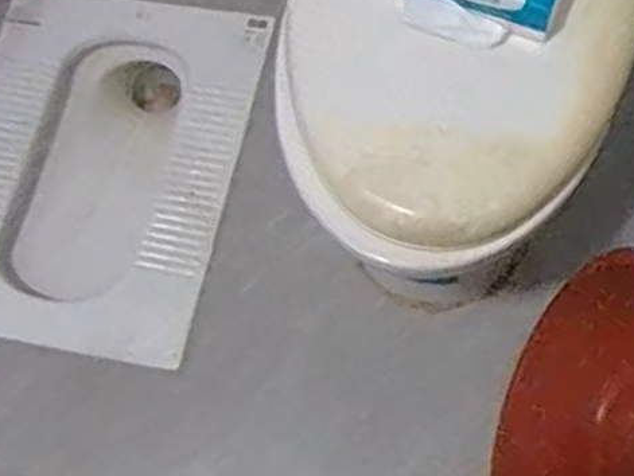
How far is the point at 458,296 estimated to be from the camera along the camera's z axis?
123.7 cm

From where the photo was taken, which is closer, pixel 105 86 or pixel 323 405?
pixel 323 405

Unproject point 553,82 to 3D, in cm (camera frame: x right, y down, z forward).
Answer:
(23.0, -15.1, 86.1)

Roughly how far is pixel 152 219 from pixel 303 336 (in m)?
0.301

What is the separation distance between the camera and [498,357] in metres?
1.216

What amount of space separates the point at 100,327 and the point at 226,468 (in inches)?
10.89

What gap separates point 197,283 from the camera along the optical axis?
52.10 inches

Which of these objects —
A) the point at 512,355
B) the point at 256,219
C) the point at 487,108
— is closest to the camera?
the point at 487,108

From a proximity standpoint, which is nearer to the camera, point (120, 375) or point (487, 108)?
point (487, 108)

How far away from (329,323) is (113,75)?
611 millimetres

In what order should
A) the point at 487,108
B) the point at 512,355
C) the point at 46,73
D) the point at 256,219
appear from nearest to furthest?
the point at 487,108 → the point at 512,355 → the point at 256,219 → the point at 46,73

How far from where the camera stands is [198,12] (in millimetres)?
1544

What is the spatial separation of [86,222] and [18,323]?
19.4cm

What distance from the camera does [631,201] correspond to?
1346mm

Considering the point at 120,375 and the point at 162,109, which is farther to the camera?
the point at 162,109

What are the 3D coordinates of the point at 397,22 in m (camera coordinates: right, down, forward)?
(0.080, -0.214, 0.886)

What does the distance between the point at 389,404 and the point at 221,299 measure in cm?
28.7

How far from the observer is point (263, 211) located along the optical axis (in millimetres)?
1329

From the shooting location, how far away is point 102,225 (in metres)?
1.419

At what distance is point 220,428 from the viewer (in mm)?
1275

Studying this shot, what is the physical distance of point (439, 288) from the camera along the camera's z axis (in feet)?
4.064

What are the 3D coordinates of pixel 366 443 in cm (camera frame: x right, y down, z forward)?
(7.0, 28.8, 125.4)

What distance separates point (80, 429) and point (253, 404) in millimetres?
256
